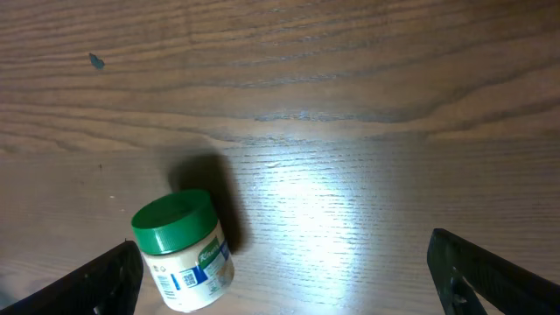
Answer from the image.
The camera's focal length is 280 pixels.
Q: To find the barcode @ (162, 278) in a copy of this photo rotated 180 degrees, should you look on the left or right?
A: right
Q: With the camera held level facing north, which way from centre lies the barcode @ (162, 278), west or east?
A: west
